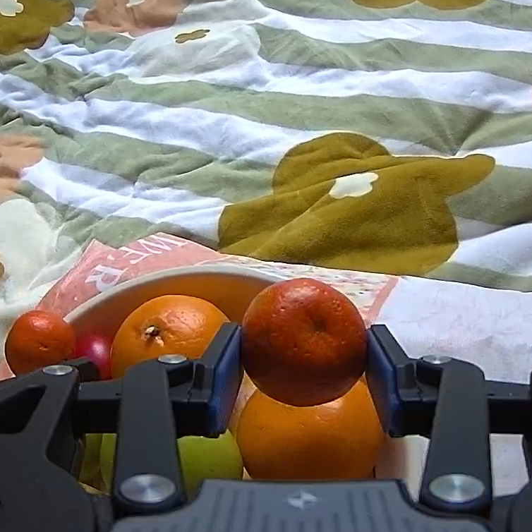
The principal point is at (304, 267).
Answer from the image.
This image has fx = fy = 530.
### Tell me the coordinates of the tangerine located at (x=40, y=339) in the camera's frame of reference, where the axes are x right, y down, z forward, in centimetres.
(-11.6, 5.6, 21.1)

